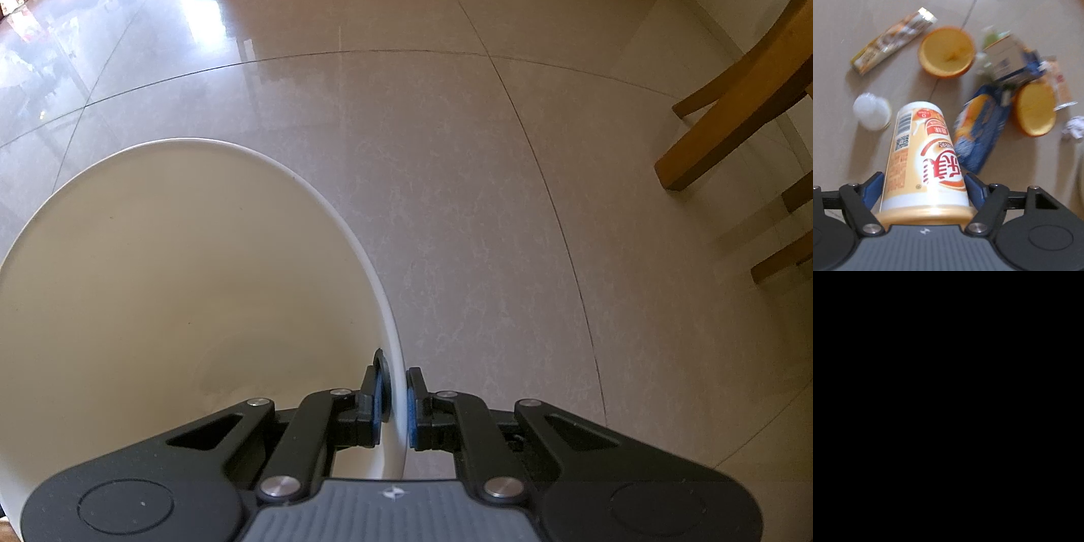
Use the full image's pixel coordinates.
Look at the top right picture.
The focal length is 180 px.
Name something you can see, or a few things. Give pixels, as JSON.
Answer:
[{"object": "long wrapper", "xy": [893, 40]}, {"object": "blue wrapper", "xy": [980, 130]}, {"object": "white lid", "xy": [871, 114]}, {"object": "carton", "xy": [1009, 59]}, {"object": "cup", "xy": [924, 157]}]

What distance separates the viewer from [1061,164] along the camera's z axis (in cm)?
25.7

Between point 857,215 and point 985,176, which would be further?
point 985,176

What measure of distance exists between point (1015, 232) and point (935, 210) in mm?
40

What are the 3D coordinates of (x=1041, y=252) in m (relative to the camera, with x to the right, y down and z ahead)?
(0.033, 0.039, 0.045)

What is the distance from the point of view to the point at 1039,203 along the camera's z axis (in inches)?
3.36

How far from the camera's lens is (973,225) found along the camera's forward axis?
64 mm

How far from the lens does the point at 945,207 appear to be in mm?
85

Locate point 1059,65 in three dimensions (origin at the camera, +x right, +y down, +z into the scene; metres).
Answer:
(0.214, -0.129, 0.271)

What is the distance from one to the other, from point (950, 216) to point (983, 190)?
0.032 meters

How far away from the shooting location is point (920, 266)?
0.139 ft

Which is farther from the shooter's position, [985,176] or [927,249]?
[985,176]

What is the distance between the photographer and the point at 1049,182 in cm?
25.2

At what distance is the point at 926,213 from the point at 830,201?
0.175 ft

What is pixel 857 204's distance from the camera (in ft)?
0.240

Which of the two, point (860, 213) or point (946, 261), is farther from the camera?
point (860, 213)

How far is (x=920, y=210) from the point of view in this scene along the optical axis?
3.24 inches

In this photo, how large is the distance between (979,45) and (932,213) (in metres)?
0.246
